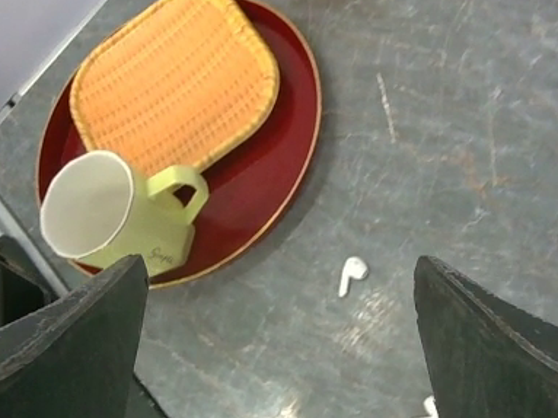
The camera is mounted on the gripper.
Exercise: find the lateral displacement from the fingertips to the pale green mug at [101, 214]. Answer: 13.5 cm left
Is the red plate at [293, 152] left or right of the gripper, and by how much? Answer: 0.9 cm right
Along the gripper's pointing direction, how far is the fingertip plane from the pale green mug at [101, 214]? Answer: 17.9 cm
